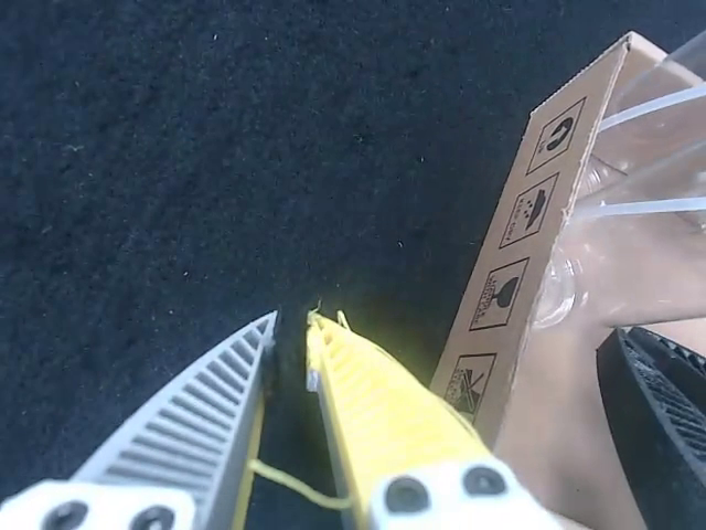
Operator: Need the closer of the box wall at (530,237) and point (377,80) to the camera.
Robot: The closer one is the box wall at (530,237).
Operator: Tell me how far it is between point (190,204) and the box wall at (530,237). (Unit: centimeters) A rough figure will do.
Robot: About 11 cm.
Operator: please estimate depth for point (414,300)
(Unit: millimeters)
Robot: Its depth is about 175 mm.
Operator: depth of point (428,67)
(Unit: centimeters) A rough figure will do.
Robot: 19 cm, roughly.
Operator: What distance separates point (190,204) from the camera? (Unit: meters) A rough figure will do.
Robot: It's 0.16 m away.
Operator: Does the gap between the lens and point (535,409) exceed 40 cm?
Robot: No.
